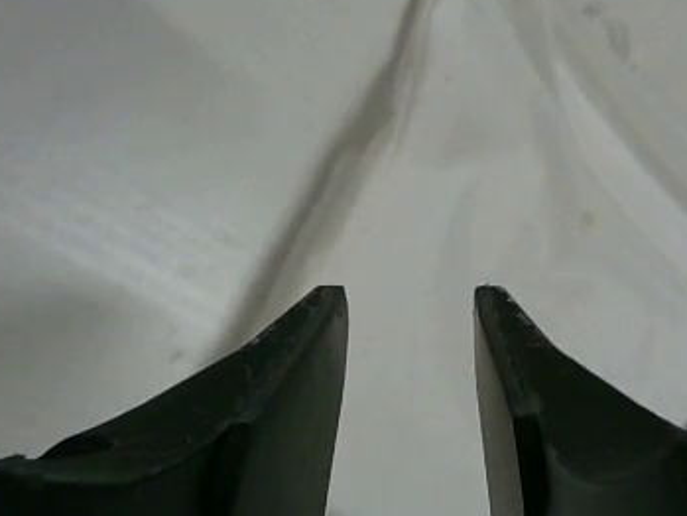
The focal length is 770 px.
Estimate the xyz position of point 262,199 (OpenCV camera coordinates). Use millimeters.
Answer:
(-22, -17, 223)

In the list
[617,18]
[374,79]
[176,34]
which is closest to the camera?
[176,34]

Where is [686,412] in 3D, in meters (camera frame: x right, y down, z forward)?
(0.165, 0.075, 0.356)

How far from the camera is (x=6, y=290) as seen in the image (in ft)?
0.606

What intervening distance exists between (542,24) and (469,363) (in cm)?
13.7

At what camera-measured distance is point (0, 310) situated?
184 millimetres

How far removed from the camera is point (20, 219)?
0.610 feet

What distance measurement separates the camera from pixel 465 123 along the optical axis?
0.886ft

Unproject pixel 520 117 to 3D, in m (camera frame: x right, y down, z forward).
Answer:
(0.068, -0.054, 0.287)

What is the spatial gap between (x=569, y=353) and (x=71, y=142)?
204 mm

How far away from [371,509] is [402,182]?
0.105 m

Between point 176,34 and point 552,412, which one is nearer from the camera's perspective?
point 552,412

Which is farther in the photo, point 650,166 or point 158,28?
point 650,166

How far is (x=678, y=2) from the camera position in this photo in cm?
35.7

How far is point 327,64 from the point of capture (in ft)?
0.772

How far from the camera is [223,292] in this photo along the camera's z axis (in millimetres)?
215

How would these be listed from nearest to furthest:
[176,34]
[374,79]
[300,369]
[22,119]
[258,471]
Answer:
[258,471] < [300,369] < [22,119] < [176,34] < [374,79]

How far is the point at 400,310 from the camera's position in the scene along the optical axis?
252 millimetres

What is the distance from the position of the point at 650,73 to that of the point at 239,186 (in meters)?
0.220

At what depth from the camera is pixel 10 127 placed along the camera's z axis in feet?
0.606

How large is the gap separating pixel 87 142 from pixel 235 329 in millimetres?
63

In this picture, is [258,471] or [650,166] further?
[650,166]

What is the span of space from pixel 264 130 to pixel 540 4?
13.9cm
